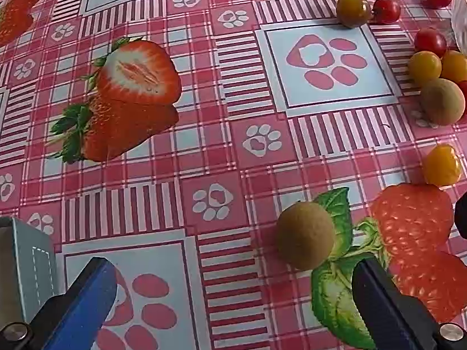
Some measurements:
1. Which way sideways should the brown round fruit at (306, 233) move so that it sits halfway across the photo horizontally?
left
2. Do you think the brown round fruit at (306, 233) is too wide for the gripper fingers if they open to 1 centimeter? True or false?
true
